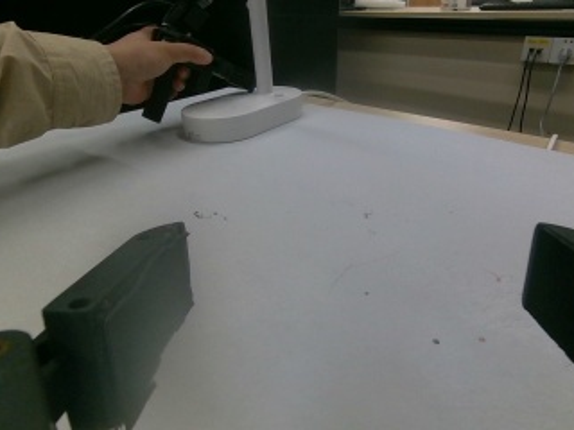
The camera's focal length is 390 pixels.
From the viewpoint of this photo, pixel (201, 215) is 12.0in away.
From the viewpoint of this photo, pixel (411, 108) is 63.7in away.
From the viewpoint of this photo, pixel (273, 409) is 6.3in away.
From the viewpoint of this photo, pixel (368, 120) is 19.3in away.
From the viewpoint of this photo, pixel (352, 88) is 70.8in away.
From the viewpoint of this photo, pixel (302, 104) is 20.5in away.
